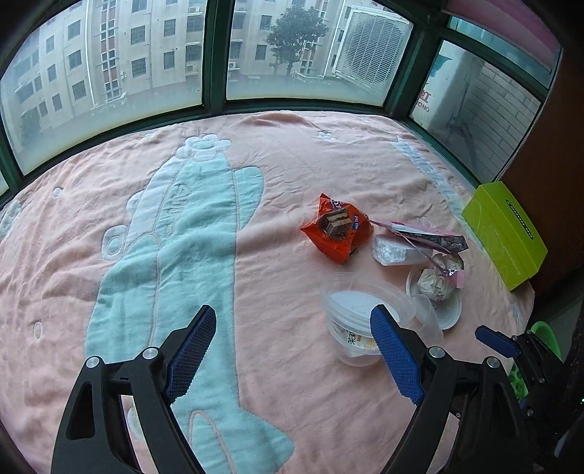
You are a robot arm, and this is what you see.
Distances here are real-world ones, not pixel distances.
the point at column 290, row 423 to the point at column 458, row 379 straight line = 15.9 centimetres
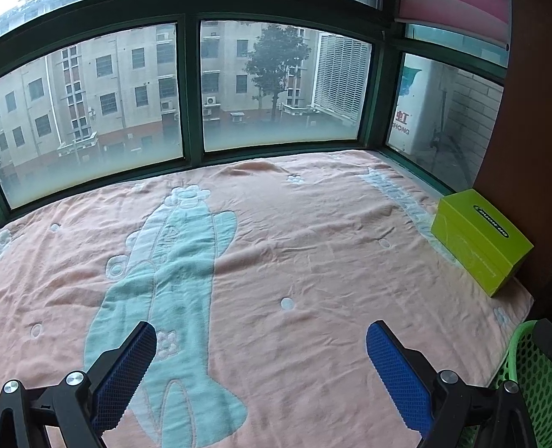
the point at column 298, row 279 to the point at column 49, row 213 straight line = 60.4 centimetres
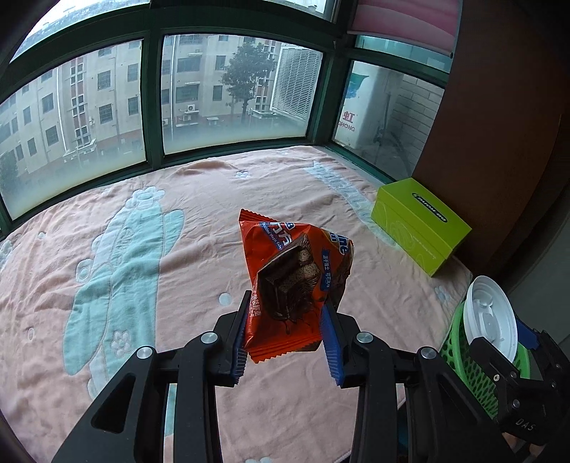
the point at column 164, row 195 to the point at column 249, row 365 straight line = 41.0 centimetres
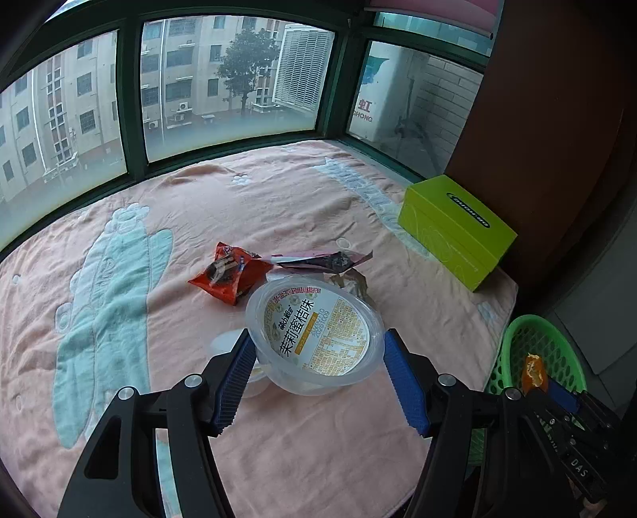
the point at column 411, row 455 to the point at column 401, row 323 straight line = 17.4 centimetres
